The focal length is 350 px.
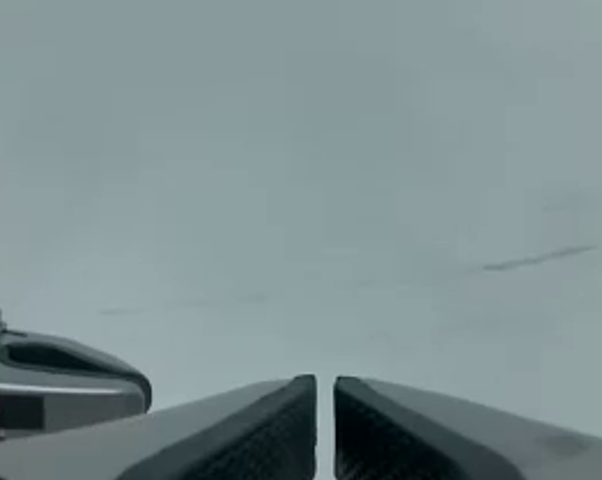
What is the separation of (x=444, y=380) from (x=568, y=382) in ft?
1.05

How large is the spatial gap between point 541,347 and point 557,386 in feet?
0.39

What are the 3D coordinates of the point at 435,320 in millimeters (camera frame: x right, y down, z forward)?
(251, 154, 619)

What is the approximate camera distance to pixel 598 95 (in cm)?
59.3

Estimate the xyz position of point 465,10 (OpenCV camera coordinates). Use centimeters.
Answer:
(33.5, -47.4, 58.4)

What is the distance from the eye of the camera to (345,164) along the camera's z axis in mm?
604

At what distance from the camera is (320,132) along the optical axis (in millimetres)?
600

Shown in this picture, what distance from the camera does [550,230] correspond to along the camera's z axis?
0.61m

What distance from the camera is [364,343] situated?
2.033ft

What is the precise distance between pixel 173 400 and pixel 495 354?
2.082 ft

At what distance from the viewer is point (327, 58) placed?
23.30 inches

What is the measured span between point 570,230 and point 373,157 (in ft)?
1.50

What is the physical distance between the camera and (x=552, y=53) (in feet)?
1.93

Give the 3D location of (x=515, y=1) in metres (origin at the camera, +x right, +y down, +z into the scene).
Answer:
(0.468, -0.524, 0.581)

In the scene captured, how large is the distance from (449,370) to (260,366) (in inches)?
14.19

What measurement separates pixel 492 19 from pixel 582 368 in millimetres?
803

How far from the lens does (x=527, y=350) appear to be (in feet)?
2.05

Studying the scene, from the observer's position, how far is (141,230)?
61.0 cm
